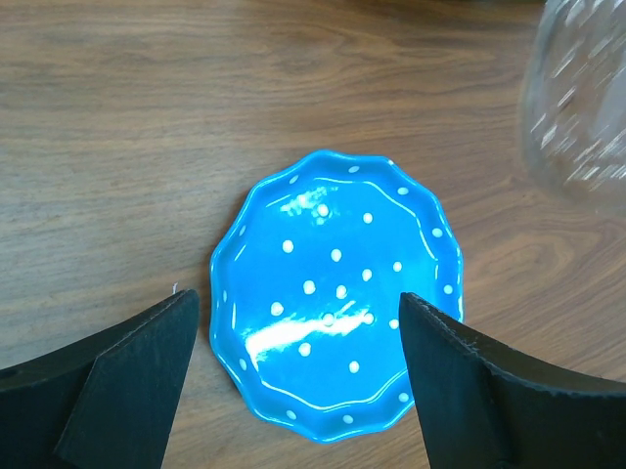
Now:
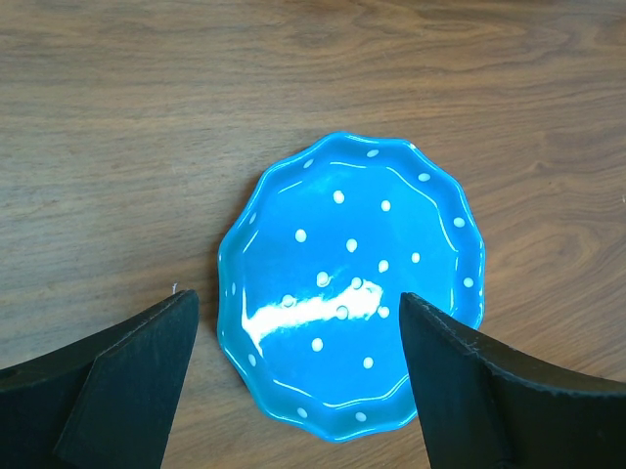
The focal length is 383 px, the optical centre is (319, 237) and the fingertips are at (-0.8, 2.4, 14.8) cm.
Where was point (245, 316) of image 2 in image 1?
[235, 323]
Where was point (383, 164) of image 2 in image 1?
[364, 179]
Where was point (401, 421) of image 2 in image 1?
[386, 423]
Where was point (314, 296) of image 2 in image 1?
[301, 303]
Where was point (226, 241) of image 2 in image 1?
[217, 253]
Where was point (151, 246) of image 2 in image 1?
[147, 257]
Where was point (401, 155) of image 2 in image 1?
[381, 171]
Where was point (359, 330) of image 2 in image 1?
[345, 336]
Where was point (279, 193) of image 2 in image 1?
[267, 207]
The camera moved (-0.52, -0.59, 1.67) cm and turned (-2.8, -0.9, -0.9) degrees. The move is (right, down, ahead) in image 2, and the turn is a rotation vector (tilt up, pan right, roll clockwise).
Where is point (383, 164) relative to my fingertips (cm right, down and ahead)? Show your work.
Same point in image 1: (364, 179)
Lens distortion: small, but the point shifts too little to triangulate reliably
Depth by eye ≈ 26.0 cm
Right of the camera = (x − centre x) × depth ÷ focal length = (383 − 319) × 26.0 ÷ 383 = 4.3 cm
Down from the camera = (y − centre y) × depth ÷ focal length = (164 − 237) × 26.0 ÷ 383 = -5.0 cm
Offset = (right, down, depth) − fingertips = (4.3, -5.0, 26.0) − (-0.8, 2.4, 14.8) = (5.1, -7.4, 11.2) cm
Between the fingers? no
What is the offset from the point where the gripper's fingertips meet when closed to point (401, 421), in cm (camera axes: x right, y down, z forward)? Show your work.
Same point in image 1: (386, 423)
Lens distortion: small
Without the rotation = (386, 423) rotated by (2.8, 0.9, 0.9) degrees = (388, 402)
Shift in y = 402 − 421 = -19 px
Pixels from centre = 402 − 237 = 165 px
Depth = (focal length × move down − pixels from centre × move ahead) ÷ shift = (383 × (-0.59) − 165 × 1.67) ÷ (-19) = (-225.97 − 275.55) ÷ (-19) = -501.52 ÷ (-19) = 26.4 cm
Right of the camera = (x − centre x) × depth ÷ focal length = (401 − 319) × 26.4 ÷ 383 = 5.7 cm
Down from the camera = (y − centre y) × depth ÷ focal length = (421 − 237) × 26.4 ÷ 383 = 12.7 cm
Offset = (right, down, depth) − fingertips = (5.7, 12.7, 26.4) − (-0.8, 2.4, 14.8) = (6.5, 10.3, 11.6) cm
Between the fingers? no
